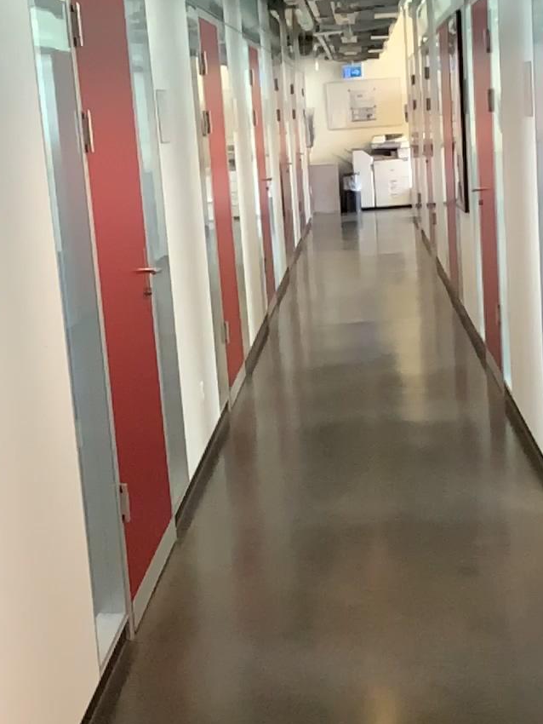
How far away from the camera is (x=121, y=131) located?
179 inches

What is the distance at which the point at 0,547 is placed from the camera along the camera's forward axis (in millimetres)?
2917

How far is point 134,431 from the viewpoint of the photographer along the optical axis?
469 centimetres

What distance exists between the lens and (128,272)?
4.57 m

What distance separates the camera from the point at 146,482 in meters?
4.81

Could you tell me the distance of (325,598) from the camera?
4493 millimetres

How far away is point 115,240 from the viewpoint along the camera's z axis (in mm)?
4422
